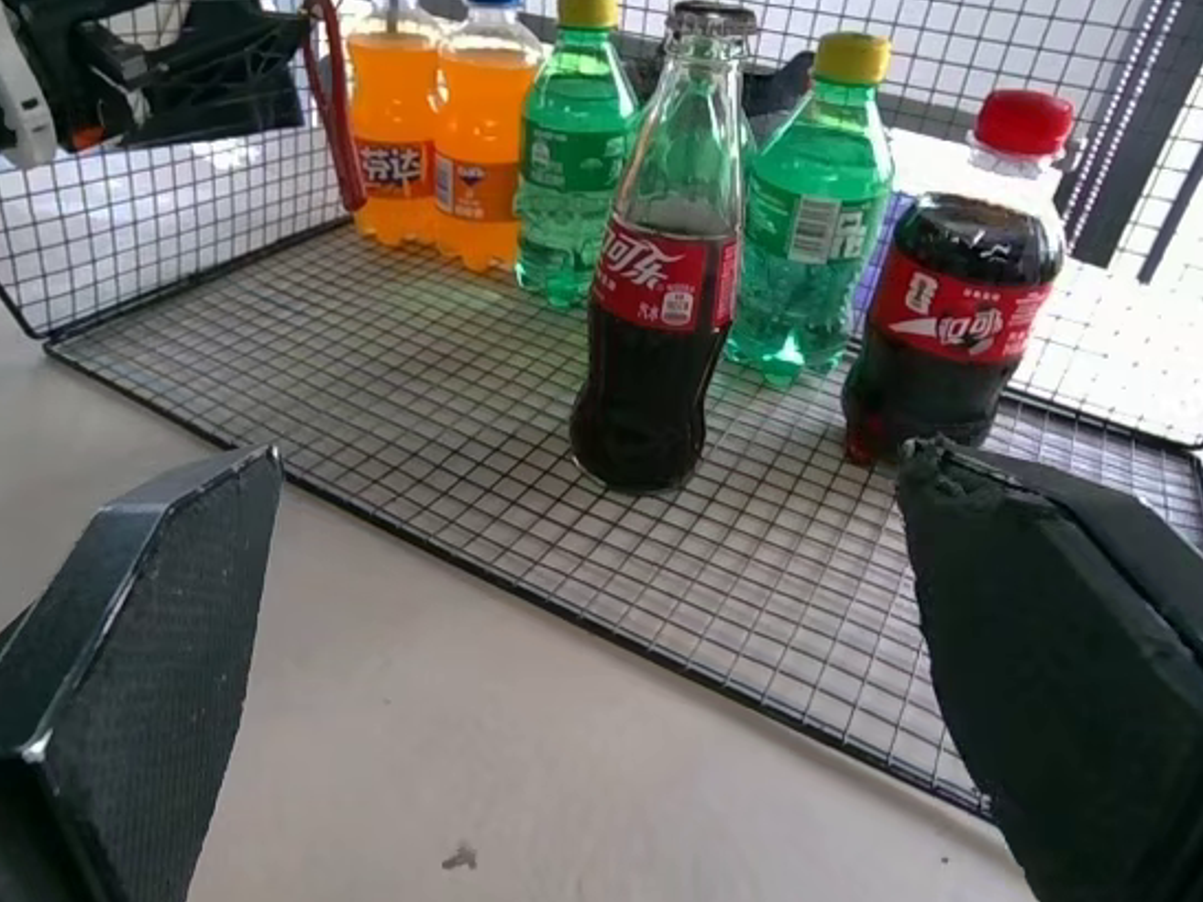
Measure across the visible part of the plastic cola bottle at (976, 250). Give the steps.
Real size ≈ 14.4 cm
Edges: (888, 457), (1043, 96)
Size in pixels = sqrt((1043 - 888)^2 + (457 - 96)^2) = 393 px
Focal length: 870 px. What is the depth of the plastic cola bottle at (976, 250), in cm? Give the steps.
Distance = focal length * real size / size in pixels = 870 * 14.4 / 393 = 31.9 cm
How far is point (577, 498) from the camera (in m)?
0.343
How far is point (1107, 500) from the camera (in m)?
0.075
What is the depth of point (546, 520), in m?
0.330
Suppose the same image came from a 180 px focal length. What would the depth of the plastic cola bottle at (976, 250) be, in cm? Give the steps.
Distance = focal length * real size / size in pixels = 180 * 14.4 / 393 = 6.6 cm
